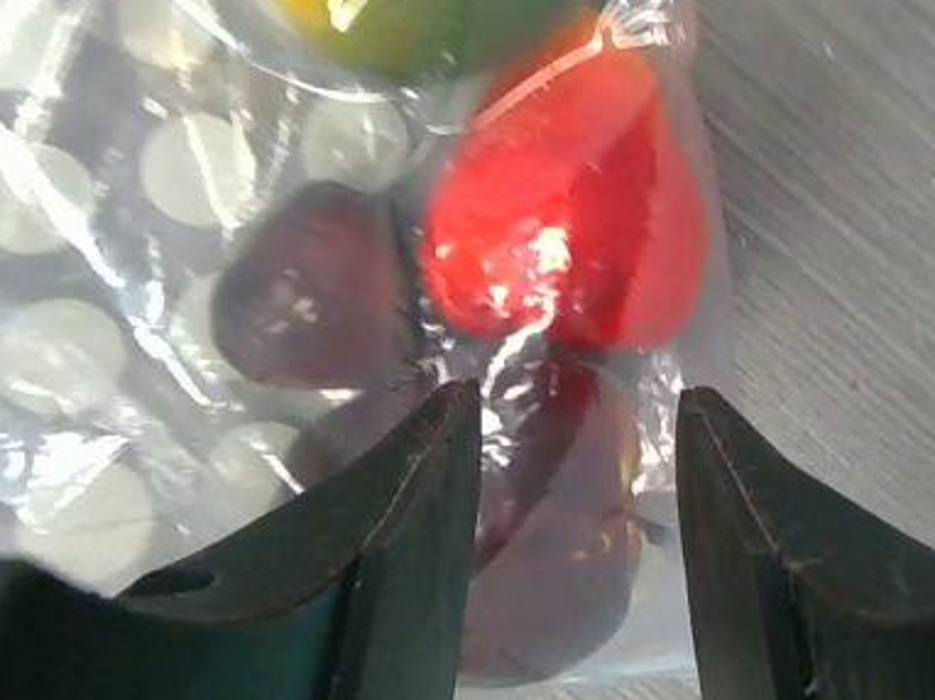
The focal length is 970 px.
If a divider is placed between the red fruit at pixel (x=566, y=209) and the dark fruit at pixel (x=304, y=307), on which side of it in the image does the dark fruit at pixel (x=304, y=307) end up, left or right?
left
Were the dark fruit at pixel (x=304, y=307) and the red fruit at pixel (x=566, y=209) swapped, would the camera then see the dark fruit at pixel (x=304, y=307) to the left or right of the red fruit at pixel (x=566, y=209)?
right
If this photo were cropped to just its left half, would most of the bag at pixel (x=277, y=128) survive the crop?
yes
